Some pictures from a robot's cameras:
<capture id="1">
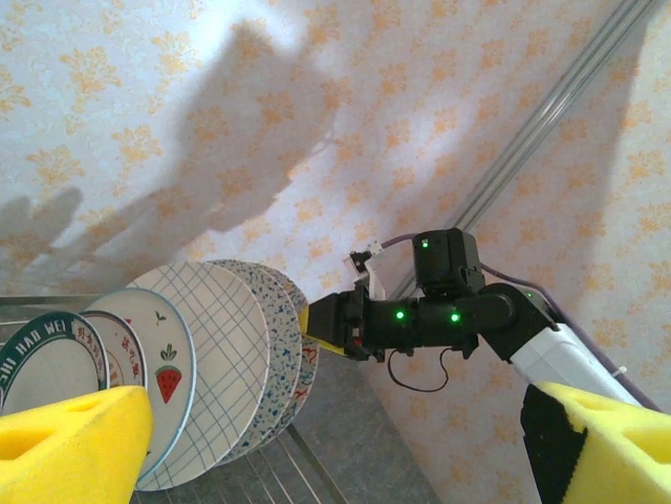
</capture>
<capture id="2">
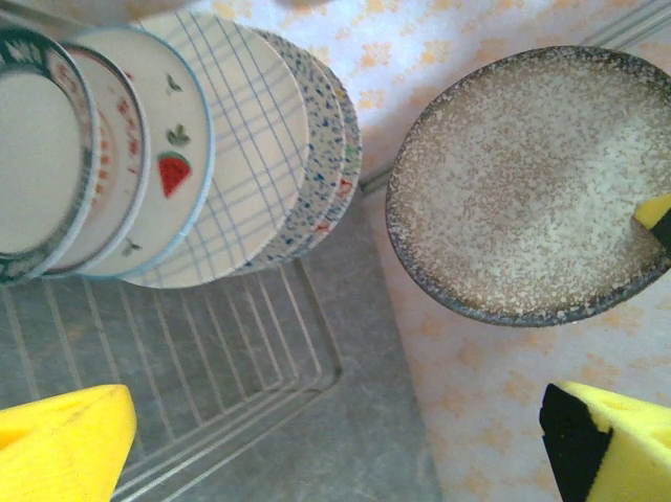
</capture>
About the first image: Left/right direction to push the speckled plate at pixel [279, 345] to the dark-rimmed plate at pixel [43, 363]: left.
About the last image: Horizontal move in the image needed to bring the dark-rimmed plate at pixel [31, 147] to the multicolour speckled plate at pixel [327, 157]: right.
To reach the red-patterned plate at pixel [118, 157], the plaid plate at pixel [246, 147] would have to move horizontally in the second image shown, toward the left.
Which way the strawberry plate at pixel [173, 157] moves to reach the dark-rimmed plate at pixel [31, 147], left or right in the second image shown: left.
